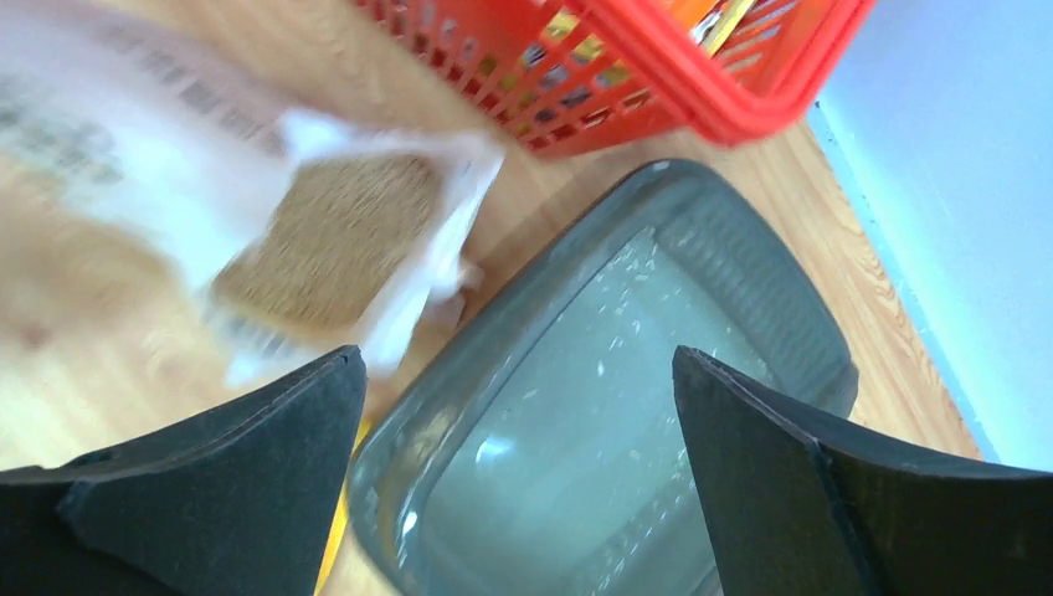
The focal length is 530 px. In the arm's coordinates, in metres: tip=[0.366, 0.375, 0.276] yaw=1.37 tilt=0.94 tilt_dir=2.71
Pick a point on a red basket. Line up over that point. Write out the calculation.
Red basket: at (571, 108)
Going straight down, the gripper lands at: (415, 328)
Error right in the picture ≈ 0.072 m
Error up in the picture ≈ 0.122 m
Picture right, in the arm's axes = (cos(yaw), sin(yaw)) = (cos(1.37), sin(1.37)) = (0.199, 0.980)
Picture up, in the arm's axes = (-sin(yaw), cos(yaw)) = (-0.980, 0.199)
Move = error right × picture right + error up × picture up = 0.072 × (0.199, 0.980) + 0.122 × (-0.980, 0.199) = (-0.105, 0.095) m
New position = tip + move = (0.366, 0.375) + (-0.105, 0.095) = (0.261, 0.470) m
Distance to move = √((-0.105)² + 0.095²) = 0.142 m
Lined up already (within 0.02 m)? 0.142 ≥ 0.02, so no
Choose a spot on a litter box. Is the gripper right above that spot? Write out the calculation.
Litter box: at (524, 496)
Going straight down, the gripper lands at: (415, 328)
Error right in the picture ≈ 0.083 m
Error up in the picture ≈ -0.132 m
Picture right, in the arm's axes = (cos(yaw), sin(yaw)) = (cos(1.37), sin(1.37)) = (0.199, 0.980)
Picture up, in the arm's axes = (-sin(yaw), cos(yaw)) = (-0.980, 0.199)
Move = error right × picture right + error up × picture up = 0.083 × (0.199, 0.980) + (-0.132) × (-0.980, 0.199) = (0.146, 0.055) m
New position = tip + move = (0.366, 0.375) + (0.146, 0.055) = (0.512, 0.430) m
Distance to move = √(0.146² + 0.055²) = 0.156 m
Lined up (within 0.02 m)? 0.156 ≥ 0.02, so no
